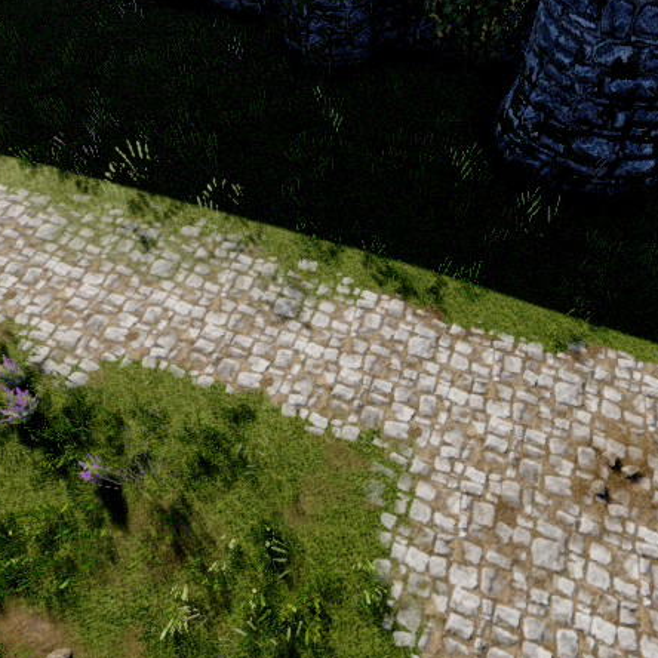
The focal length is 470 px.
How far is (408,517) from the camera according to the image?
7424mm

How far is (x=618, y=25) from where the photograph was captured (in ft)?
27.0

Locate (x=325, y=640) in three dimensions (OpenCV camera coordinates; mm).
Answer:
(-27, 4354, 6689)

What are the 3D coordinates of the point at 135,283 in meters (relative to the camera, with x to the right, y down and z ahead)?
(-3.88, -0.92, 9.91)

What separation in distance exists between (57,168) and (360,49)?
863 centimetres

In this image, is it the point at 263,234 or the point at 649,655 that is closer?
the point at 649,655

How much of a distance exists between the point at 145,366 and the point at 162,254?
8.73 ft

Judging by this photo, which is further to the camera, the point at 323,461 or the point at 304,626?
the point at 323,461

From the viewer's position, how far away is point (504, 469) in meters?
7.73

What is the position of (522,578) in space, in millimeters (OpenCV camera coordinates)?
(2904, 3727, 6937)

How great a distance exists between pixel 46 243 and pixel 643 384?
12290 millimetres

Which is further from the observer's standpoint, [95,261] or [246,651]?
[95,261]

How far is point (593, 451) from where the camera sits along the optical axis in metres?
7.81

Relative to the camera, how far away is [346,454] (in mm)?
7957

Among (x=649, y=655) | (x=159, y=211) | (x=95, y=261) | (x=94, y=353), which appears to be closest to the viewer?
(x=649, y=655)

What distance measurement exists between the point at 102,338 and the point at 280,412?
374 centimetres

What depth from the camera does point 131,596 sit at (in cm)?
707

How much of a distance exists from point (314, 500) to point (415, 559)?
177cm

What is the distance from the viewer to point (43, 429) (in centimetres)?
836

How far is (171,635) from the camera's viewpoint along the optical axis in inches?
256

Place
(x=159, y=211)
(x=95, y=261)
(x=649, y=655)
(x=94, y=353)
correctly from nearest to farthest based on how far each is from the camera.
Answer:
(x=649, y=655) < (x=94, y=353) < (x=95, y=261) < (x=159, y=211)

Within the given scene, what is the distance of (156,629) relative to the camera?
6.86 m

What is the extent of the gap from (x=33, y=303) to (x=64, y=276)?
766mm
